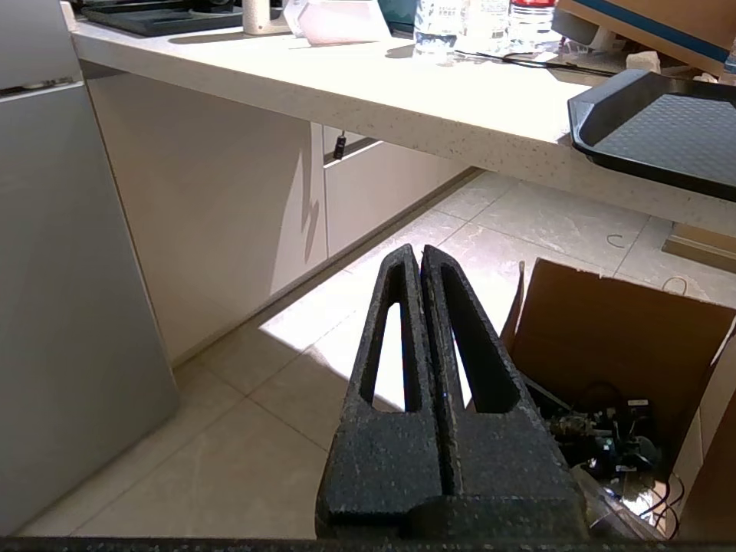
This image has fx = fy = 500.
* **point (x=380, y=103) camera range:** 518 millimetres.
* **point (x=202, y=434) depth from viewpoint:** 1181 millimetres.
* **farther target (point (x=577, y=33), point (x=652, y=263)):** Point (x=652, y=263).
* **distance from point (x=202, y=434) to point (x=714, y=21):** 1206 millimetres.
